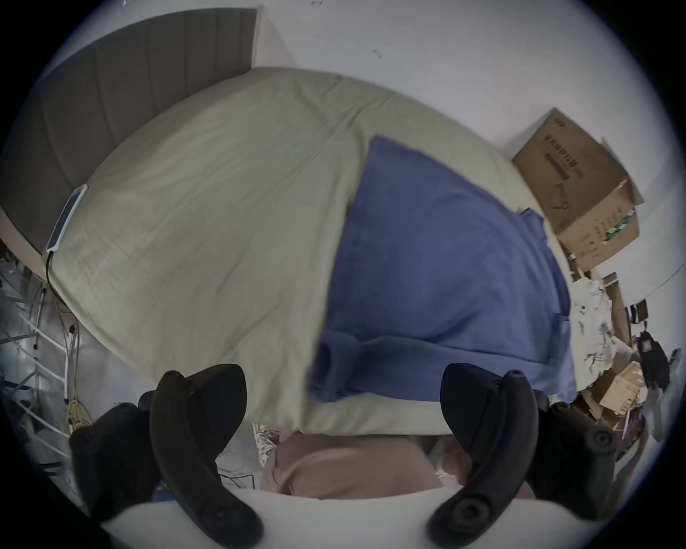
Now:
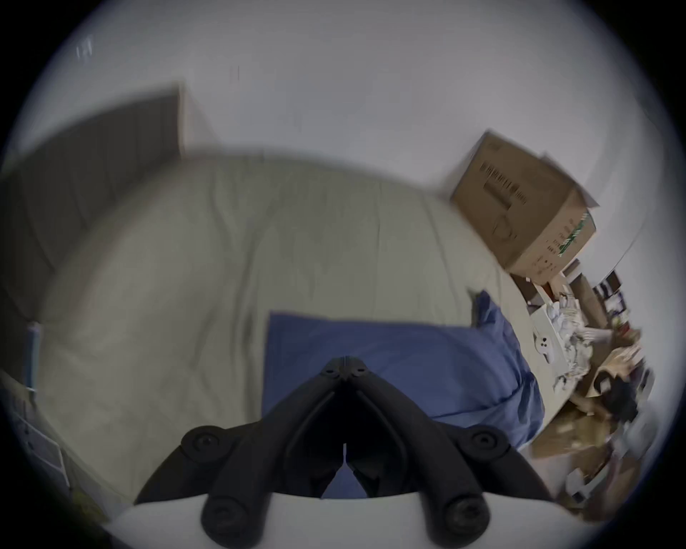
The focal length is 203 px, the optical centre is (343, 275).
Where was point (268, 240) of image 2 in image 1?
[362, 122]
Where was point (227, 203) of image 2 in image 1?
[316, 95]
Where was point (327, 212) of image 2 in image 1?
[410, 122]
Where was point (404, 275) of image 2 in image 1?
[478, 185]
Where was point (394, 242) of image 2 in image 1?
[468, 162]
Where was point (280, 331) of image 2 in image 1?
[379, 175]
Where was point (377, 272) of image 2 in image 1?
[457, 172]
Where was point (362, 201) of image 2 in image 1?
[438, 127]
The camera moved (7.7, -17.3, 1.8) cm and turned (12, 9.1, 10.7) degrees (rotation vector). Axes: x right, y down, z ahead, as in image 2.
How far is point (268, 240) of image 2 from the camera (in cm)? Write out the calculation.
In image 1: (362, 122)
Lens distortion: too large to triangulate
Depth by eye: about 39.6 cm
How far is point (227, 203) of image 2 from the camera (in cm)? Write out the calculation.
In image 1: (316, 95)
Lens distortion: too large to triangulate
Depth by eye: about 44.0 cm
